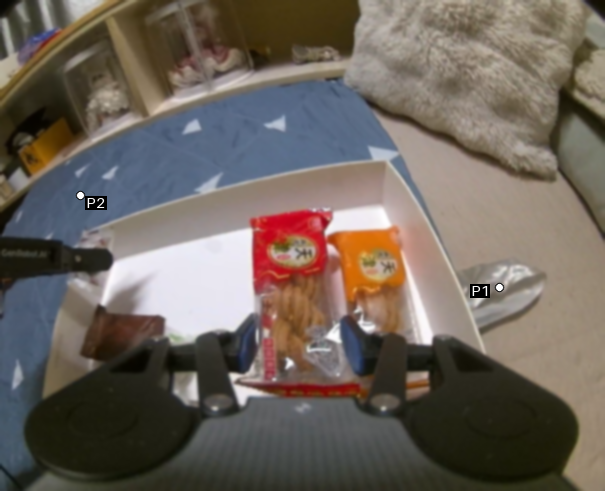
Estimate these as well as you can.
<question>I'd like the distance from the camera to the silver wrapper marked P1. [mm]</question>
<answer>192</answer>
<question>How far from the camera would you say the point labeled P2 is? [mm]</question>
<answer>357</answer>
